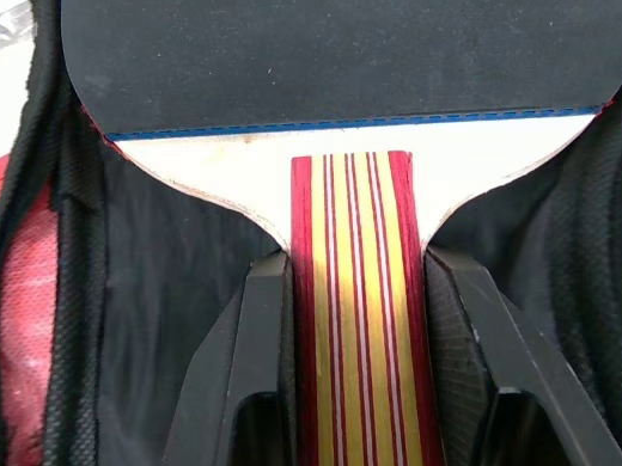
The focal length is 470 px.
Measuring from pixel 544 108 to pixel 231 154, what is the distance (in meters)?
0.071

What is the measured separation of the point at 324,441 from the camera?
7.7 cm

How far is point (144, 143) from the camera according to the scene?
0.107 metres

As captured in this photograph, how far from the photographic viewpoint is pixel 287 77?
111mm

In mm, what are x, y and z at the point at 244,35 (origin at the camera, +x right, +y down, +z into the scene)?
(-16, -49, 114)

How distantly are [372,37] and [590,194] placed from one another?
6.4cm

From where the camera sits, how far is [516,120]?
103mm

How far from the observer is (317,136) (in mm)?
105

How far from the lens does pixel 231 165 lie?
104mm

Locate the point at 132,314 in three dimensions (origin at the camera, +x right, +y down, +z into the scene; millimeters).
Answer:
(-46, 21, 120)

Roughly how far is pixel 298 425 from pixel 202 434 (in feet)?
0.076

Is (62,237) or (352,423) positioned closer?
(352,423)

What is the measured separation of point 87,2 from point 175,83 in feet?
0.112

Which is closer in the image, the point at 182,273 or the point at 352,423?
the point at 352,423

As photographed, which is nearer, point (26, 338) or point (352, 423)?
point (352, 423)

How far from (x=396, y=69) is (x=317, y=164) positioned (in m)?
0.030

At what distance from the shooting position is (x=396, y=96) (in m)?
0.107

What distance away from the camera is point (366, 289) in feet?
0.278

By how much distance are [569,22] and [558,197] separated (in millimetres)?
41

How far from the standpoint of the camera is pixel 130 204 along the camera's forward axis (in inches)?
5.11

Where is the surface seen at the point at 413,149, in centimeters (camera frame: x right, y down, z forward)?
(2.2, -1.8, 10.1)
